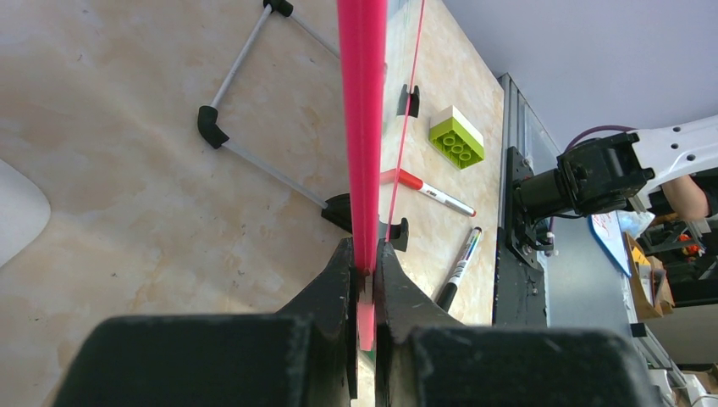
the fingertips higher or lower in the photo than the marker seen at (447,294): higher
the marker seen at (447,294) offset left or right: 74 mm right
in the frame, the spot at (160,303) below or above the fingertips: below
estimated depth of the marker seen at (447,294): 328 mm
